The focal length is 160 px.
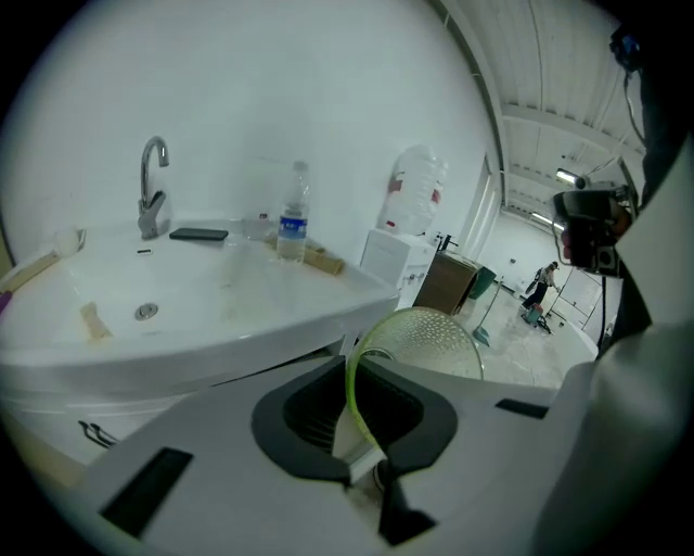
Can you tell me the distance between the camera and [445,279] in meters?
1.33

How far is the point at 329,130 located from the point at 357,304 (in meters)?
0.65

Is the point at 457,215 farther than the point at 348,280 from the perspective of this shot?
Yes

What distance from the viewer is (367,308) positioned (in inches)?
10.38

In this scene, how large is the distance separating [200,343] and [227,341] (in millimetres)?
27

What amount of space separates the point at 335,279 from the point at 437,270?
132.4 centimetres

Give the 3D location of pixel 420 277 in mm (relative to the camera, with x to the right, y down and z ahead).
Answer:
(426, 8, 891)

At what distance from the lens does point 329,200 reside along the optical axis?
653 mm

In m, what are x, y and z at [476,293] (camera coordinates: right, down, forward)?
(2.528, 0.345, 2.668)

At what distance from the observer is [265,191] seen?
1.602 ft

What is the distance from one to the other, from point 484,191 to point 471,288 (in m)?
2.45

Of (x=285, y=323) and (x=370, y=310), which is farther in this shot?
(x=370, y=310)

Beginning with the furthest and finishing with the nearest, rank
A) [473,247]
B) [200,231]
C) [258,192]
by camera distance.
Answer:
[473,247] > [258,192] > [200,231]

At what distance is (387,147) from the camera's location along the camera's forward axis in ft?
2.22

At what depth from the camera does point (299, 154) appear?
49.3 cm

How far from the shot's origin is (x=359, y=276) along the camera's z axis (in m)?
0.37

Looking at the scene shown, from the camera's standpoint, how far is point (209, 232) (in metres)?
0.37

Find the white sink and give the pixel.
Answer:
(216,300)
